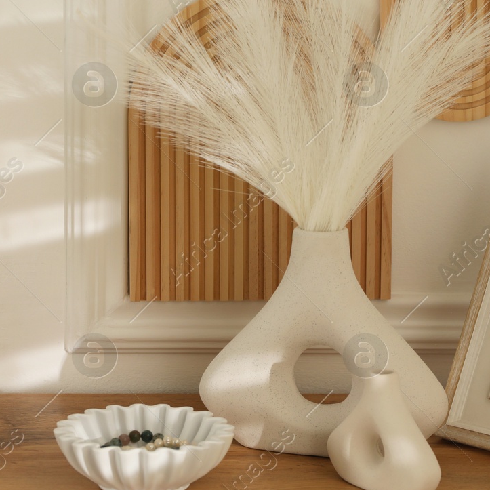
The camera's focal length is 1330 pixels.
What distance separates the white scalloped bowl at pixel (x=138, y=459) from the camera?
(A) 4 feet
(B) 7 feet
(A) 4 feet
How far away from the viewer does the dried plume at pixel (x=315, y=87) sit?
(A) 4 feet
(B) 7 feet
(A) 4 feet
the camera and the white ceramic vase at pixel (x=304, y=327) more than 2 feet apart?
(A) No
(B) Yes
(B) Yes
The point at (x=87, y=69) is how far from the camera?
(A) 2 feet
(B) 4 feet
(B) 4 feet
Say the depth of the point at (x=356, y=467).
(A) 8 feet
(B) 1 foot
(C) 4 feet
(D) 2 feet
(C) 4 feet
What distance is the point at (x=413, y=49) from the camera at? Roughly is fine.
4 feet
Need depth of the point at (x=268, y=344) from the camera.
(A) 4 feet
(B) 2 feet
(A) 4 feet
